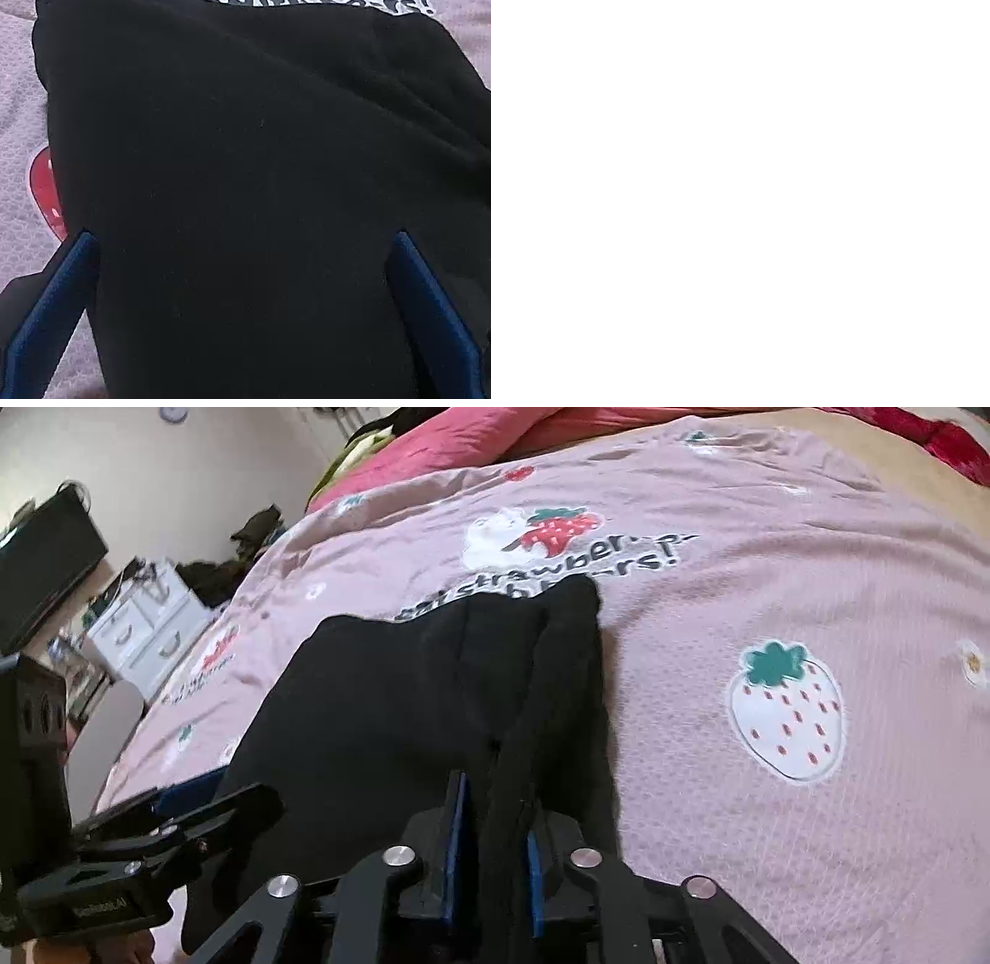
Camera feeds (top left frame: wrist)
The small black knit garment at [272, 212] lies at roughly 0.130 metres from the camera.
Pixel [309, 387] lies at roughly 0.106 metres from the camera.
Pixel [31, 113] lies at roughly 0.189 metres from the camera.
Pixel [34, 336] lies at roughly 0.077 metres from the camera.
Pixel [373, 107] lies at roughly 0.165 metres from the camera.
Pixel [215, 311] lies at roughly 0.115 metres from the camera.
